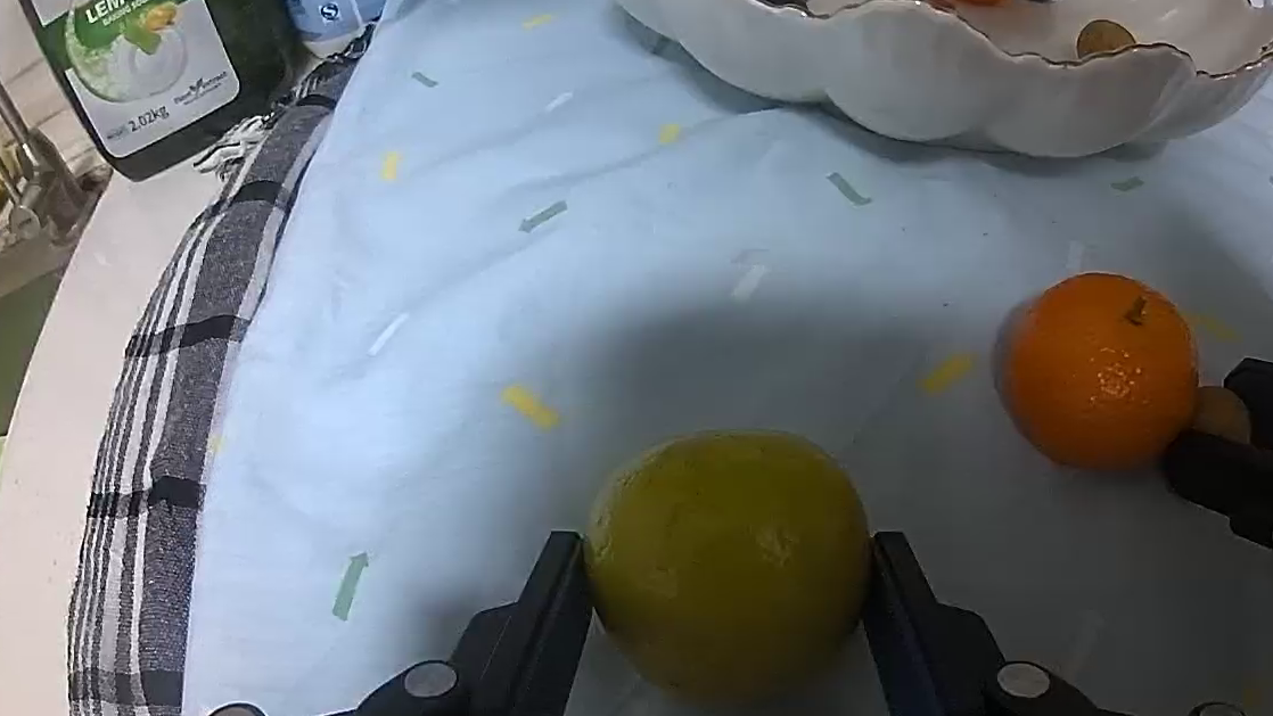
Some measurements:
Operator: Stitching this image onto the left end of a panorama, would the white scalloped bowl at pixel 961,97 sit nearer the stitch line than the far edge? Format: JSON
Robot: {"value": "yes"}
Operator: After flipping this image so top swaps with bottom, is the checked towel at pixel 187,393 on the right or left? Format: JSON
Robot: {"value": "left"}
